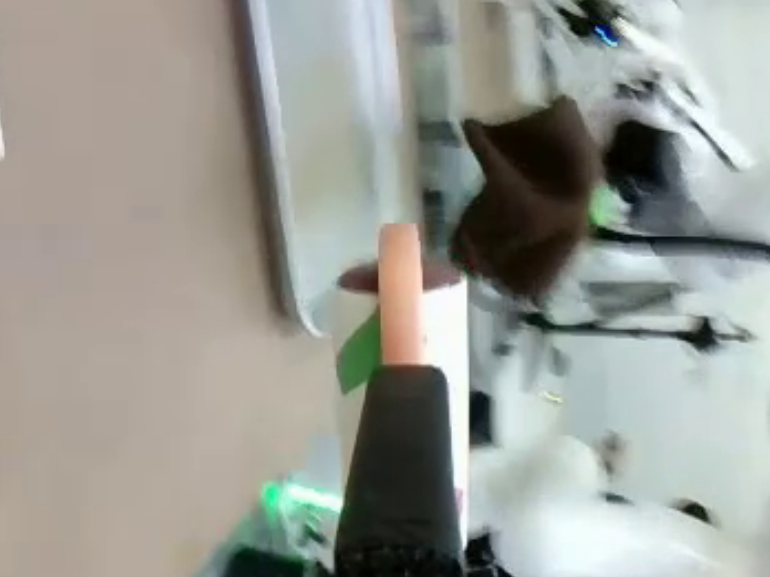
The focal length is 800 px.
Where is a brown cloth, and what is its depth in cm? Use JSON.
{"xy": [525, 222], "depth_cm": 55.6}
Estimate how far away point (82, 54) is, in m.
0.450
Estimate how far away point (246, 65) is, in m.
0.626
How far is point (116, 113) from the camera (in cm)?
48.7
